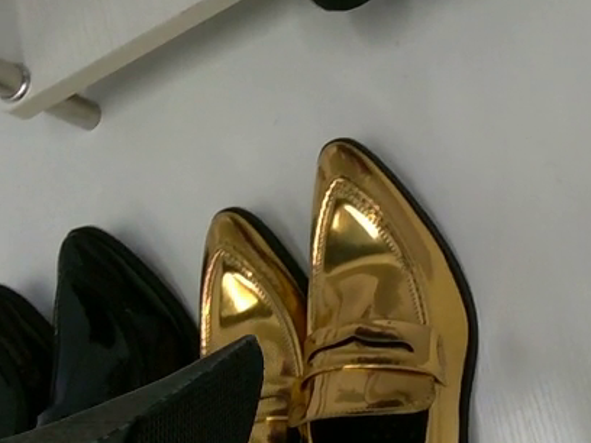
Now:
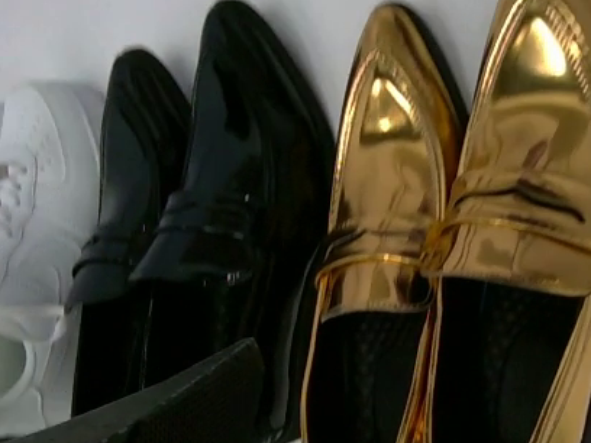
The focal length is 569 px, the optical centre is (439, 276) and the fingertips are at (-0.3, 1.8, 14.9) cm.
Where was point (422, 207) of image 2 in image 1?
[283, 370]
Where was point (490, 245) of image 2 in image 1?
[343, 386]
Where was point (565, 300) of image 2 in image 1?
[414, 417]
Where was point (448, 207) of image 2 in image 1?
[304, 365]
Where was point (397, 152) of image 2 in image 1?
[254, 329]
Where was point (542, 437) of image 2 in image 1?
out of view
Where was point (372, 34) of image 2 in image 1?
[216, 237]
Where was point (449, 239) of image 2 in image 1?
[308, 390]
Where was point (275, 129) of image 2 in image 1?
[140, 331]
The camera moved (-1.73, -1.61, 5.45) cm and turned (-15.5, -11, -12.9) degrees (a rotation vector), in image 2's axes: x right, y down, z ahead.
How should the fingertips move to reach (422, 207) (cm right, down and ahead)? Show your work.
Match in image 1: (283, 370)
Lens distortion: small
Without the rotation = (283, 370) rotated by (15.5, 11, 12.9) degrees = (396, 191)
Parallax in x = 396 - 422 = -26 px
Pixels from centre = 396 - 439 = -43 px
Depth = (focal length · move right - pixels from centre · move ahead) / parallax = (569 · (-1.73) - (-43) · 5.45) / (-26) = (-984.37 - (-234.35)) / (-26) = -750.02 / (-26) = 28.8 cm
Right of the camera = (x - centre x) · depth / focal length = (422 - 439) · 28.8 / 569 = -0.9 cm
Down from the camera = (y - centre y) · depth / focal length = (207 - 276) · 28.8 / 569 = -3.5 cm
Offset = (right, down, depth) - fingertips = (-0.9, -3.5, 28.8) - (-0.3, 1.8, 14.9) = (-0.6, -5.3, 13.9) cm
Between the fingers? no
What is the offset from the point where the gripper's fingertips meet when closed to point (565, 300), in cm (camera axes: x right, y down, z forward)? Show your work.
Match in image 1: (414, 417)
Lens distortion: small
Without the rotation = (414, 417) rotated by (15.5, 11, 12.9) degrees = (510, 265)
Parallax in x = 510 - 565 = -55 px
Pixels from centre = 510 - 439 = 71 px
Depth = (focal length · move right - pixels from centre · move ahead) / parallax = (569 · (-1.73) - 71 · 5.45) / (-55) = (-984.37 - 386.95) / (-55) = -1371.32 / (-55) = 24.9 cm
Right of the camera = (x - centre x) · depth / focal length = (565 - 439) · 24.9 / 569 = 5.5 cm
Down from the camera = (y - centre y) · depth / focal length = (300 - 276) · 24.9 / 569 = 1.1 cm
Offset = (right, down, depth) - fingertips = (5.5, 1.1, 24.9) - (-0.3, 1.8, 14.9) = (5.8, -0.7, 10.0) cm
Between the fingers? no
